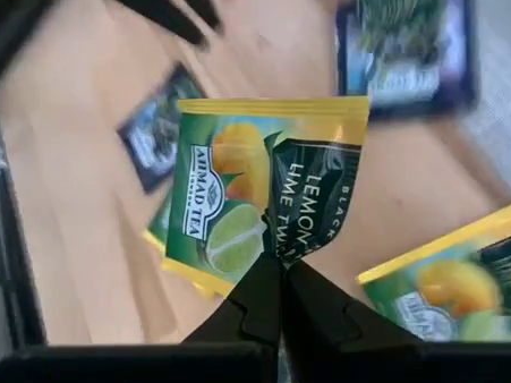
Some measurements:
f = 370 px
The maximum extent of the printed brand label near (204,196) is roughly 3.1 cm.
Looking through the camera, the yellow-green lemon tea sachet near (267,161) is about 11.2 cm away.
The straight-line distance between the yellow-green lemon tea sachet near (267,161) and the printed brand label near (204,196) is 2.7 cm.
